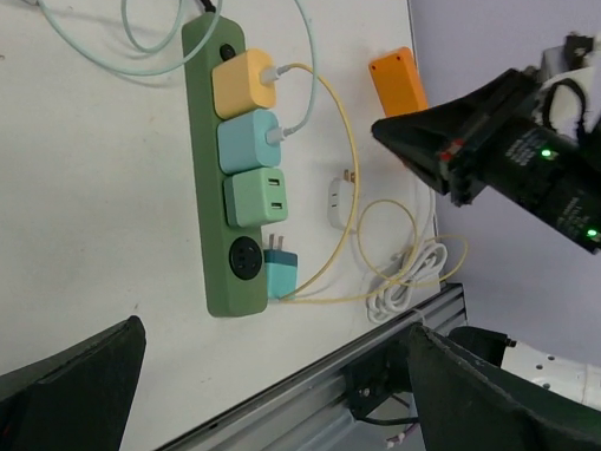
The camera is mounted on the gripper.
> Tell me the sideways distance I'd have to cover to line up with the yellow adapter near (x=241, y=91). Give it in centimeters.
Left by 3.6 cm.
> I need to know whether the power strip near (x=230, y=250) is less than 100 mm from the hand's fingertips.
No.
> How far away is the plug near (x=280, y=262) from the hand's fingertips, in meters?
Around 0.279 m.
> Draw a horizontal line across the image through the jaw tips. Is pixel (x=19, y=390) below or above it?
Below.
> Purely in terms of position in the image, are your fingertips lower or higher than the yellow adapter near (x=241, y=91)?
Lower.
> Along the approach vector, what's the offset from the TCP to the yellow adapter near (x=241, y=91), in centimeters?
Around 24.5 cm.
